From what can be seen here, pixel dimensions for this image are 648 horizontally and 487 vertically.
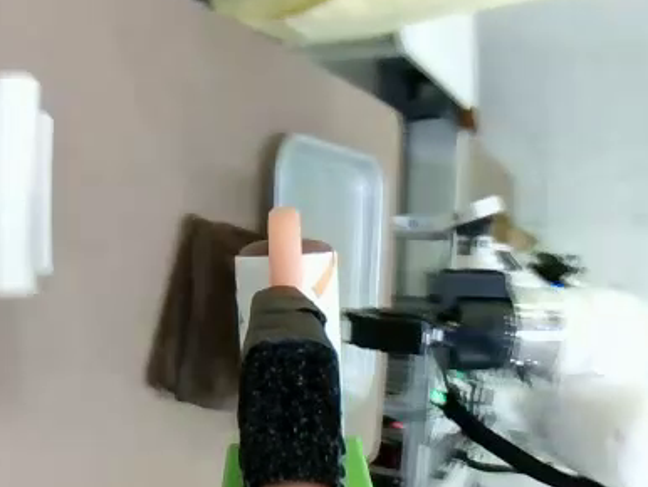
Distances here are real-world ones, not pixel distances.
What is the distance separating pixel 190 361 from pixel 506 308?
0.925ft

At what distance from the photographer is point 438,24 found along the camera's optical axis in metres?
1.305

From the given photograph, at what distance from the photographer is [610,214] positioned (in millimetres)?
3313

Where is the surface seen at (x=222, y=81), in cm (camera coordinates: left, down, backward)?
(9.7, -16.0, -57.5)

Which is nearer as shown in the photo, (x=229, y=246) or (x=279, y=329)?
(x=279, y=329)

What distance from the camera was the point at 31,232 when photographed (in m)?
0.277

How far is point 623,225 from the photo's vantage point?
328.0cm

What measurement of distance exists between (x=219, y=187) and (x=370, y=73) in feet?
9.238

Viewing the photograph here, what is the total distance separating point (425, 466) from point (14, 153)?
2013 millimetres

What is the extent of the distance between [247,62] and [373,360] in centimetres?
51.9

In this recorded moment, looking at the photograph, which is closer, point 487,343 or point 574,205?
point 487,343

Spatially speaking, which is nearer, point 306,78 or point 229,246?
point 229,246

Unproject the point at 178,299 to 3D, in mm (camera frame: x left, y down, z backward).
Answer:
(127, 48, -518)

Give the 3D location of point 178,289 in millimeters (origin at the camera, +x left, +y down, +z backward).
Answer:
(127, 39, -519)

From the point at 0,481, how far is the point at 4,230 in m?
0.198

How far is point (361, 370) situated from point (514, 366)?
44.2 cm

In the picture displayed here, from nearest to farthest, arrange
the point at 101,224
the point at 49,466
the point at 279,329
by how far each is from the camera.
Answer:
1. the point at 279,329
2. the point at 49,466
3. the point at 101,224

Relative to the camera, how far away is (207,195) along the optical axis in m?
0.561

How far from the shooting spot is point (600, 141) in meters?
3.359

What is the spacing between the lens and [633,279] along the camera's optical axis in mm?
3229

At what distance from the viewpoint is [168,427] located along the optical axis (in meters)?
0.519

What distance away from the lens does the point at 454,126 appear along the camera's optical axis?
3.603m

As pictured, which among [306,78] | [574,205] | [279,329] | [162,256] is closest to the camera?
[279,329]
